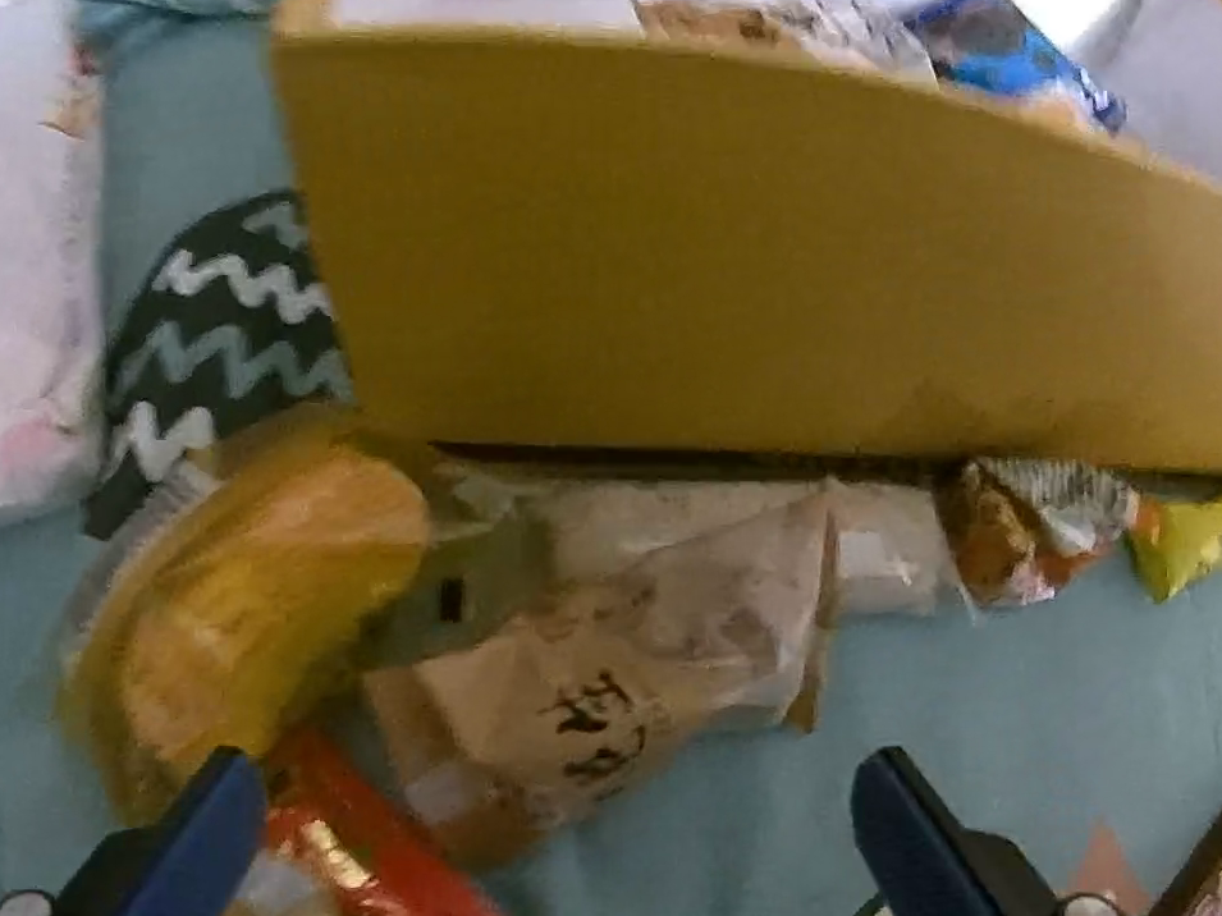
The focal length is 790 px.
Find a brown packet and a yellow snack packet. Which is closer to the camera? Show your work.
Brown packet: at (508, 736), depth ≈ 12.1 cm
Yellow snack packet: at (1177, 539), depth ≈ 17.9 cm
Depths: 12.1 < 17.9
Answer: brown packet
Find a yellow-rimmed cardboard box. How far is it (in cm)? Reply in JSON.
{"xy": [594, 233], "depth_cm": 11.1}
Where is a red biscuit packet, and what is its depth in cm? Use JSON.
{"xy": [346, 915], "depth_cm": 13.2}
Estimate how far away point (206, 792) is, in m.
0.092
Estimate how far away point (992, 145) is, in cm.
8.8
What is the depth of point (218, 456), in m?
0.155
